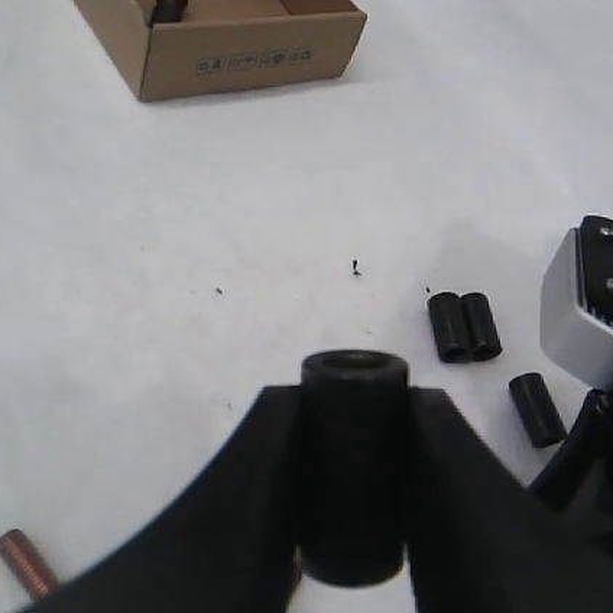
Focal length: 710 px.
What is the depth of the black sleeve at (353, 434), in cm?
10.5
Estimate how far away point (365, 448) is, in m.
0.11
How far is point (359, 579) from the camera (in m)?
0.11
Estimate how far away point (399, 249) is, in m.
0.40
